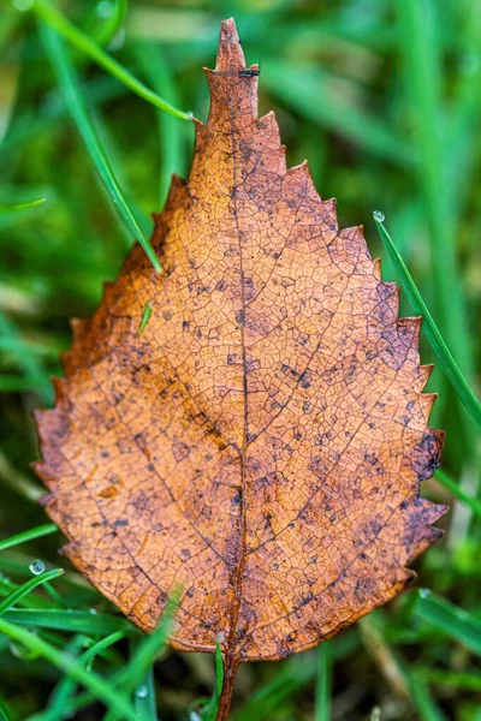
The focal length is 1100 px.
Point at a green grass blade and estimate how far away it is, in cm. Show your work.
Pixel: (91, 136)
Edges: (41, 25), (156, 270)
Span in pixels = sqrt((156 - 41)^2 + (270 - 25)^2) = 271 px
Physical span: about 2.3 cm
Distance = focal length * physical span / span in pixels = 1100 * 2.3 / 271 = 9.3 cm
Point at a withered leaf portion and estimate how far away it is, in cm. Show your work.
Pixel: (244, 410)
Edges: (230, 21), (244, 660)
Span in pixels = sqrt((244 - 230)^2 + (660 - 21)^2) = 639 px
Physical span: about 4.5 cm
Distance = focal length * physical span / span in pixels = 1100 * 4.5 / 639 = 7.7 cm
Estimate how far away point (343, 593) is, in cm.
7.6
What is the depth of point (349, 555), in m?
0.08
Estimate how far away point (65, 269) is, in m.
0.11
